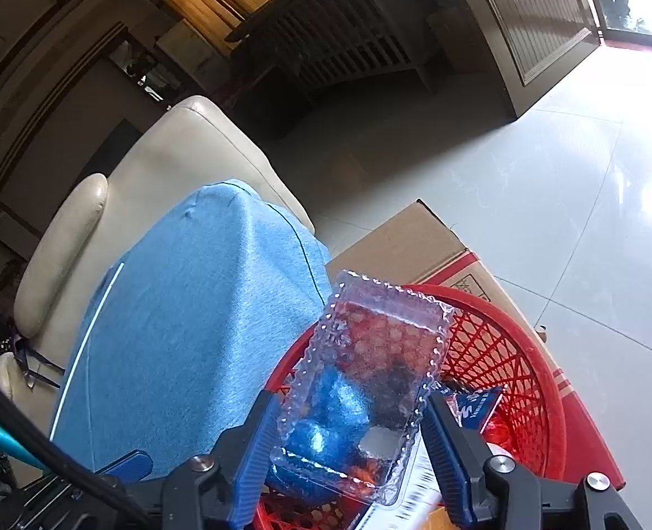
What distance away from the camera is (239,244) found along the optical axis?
1.210 ft

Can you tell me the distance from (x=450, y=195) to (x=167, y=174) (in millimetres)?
893

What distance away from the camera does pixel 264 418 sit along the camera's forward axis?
0.095 metres

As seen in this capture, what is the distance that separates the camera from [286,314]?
32.3 cm

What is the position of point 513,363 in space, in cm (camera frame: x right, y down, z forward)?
(12.5, 6.3, 19.6)

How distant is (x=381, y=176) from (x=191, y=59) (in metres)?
3.847

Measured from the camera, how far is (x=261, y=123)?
246.4 centimetres

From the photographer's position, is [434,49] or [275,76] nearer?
[434,49]

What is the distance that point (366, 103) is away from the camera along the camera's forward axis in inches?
78.44

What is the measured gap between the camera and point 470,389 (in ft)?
0.911

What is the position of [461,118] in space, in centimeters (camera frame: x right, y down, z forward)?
(57.7, -66.1, 132.4)

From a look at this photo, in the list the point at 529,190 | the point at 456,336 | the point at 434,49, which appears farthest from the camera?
the point at 434,49

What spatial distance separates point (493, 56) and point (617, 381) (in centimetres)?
109.8

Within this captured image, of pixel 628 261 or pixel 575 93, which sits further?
pixel 575 93

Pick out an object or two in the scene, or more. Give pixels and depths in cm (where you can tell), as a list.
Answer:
- clear plastic tray (374, 360)
- cardboard box (407, 244): 46.5 cm
- white carton (385, 527): 16.2 cm

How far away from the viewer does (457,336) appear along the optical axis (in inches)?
9.92

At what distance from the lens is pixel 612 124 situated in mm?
820

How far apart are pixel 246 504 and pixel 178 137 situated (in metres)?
0.946
